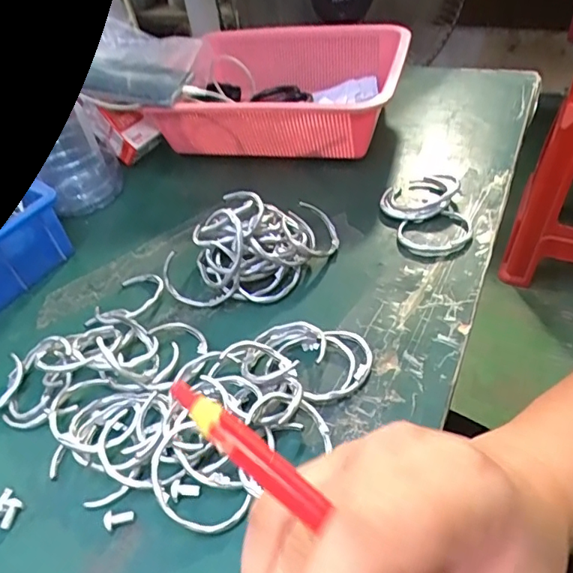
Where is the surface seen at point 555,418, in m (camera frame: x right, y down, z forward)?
(0.118, 0.058, 0.226)

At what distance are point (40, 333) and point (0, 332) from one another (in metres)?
0.04

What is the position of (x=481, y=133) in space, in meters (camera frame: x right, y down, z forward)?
(0.212, -0.166, 0.558)

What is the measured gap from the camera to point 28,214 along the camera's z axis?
46.5cm

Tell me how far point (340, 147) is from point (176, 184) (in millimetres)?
189

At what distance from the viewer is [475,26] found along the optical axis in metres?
1.48

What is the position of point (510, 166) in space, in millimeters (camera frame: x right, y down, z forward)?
(230, -123, 527)

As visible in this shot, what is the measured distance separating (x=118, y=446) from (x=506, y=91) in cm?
57.8

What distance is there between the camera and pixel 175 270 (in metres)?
0.48

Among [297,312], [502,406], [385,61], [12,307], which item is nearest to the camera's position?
[297,312]

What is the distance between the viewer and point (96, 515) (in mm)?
324

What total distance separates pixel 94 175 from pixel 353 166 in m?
0.29

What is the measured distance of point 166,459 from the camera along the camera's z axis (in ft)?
1.10

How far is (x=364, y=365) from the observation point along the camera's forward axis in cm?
36.9

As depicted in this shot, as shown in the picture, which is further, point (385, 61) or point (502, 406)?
point (502, 406)

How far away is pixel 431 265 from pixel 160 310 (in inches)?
9.37

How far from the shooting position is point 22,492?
34.4cm

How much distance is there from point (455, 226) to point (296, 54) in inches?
12.84

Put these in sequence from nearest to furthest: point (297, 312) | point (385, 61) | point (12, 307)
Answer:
point (297, 312), point (12, 307), point (385, 61)

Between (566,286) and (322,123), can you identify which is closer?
(322,123)

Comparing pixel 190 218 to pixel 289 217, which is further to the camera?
pixel 190 218

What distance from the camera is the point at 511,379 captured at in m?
1.24

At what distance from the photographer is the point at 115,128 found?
59.6 cm
